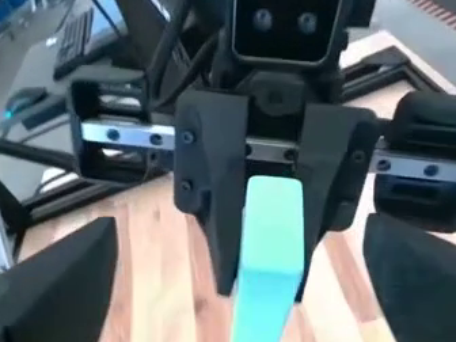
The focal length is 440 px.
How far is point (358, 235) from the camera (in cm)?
53.3
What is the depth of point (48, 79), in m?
1.228
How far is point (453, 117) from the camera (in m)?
0.185
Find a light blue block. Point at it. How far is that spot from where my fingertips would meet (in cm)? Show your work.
Where the fingertips would meet: at (243, 236), depth ~ 10.9 cm
Light blue block: at (272, 231), depth ~ 12.4 cm
Ahead = object depth - fingertip depth = 12.4 - 10.9 = 1.5 cm
Right of the fingertips ~ 1.0 cm
Down from the fingertips ~ 0.1 cm
Straight-line distance = sqrt(ahead**2 + right**2 + down**2) = sqrt(1.5**2 + 1.0**2 + 0.1**2) = 1.8 cm
